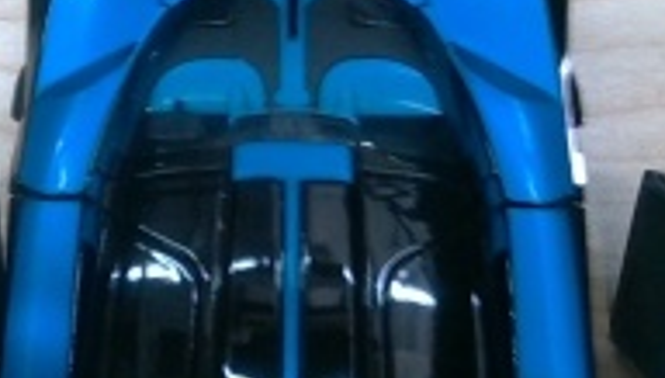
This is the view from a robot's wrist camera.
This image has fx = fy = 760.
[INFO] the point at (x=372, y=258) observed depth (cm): 7.3
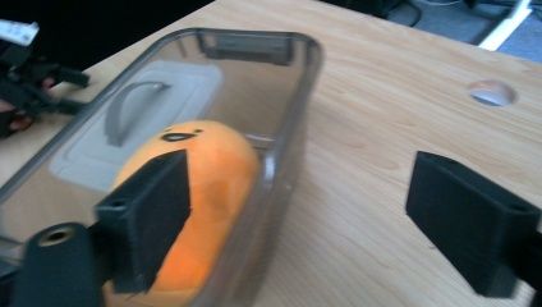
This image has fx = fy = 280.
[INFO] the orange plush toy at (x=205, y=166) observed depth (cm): 18.9
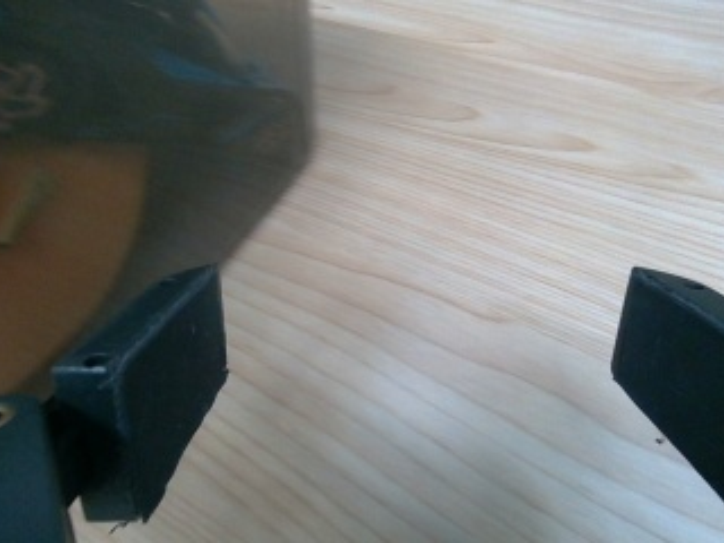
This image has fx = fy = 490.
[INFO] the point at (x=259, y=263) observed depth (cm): 16.8
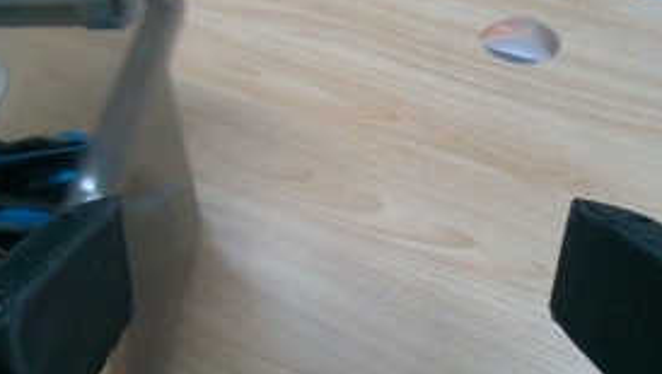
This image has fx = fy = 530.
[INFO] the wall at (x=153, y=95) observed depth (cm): 15.4
